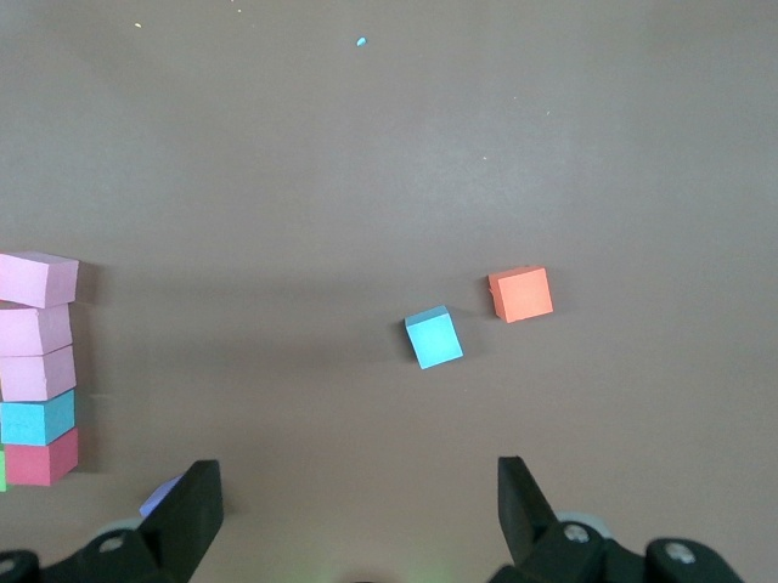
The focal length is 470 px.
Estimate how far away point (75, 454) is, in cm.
68.7
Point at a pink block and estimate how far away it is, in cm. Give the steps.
Location: (30, 330)
Opposite edges: (36, 309), (36, 355)
Size in the image = 355 - 309 = 46 px
Physical size ≈ 6.2 cm
Depth = focal length × physical size / size in the image = 470 × 6.2 / 46 = 63.3 cm
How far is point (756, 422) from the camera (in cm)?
68.9
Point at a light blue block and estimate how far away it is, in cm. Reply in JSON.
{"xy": [30, 424], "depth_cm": 62.4}
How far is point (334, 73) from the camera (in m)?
0.613
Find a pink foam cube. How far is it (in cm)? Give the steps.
Location: (44, 377)
Opposite edges: (34, 355), (41, 400)
Size in the image = √((41 - 34)² + (400 - 355)²) = 46 px
Physical size ≈ 6.1 cm
Depth = focal length × physical size / size in the image = 470 × 6.1 / 46 = 62.3 cm
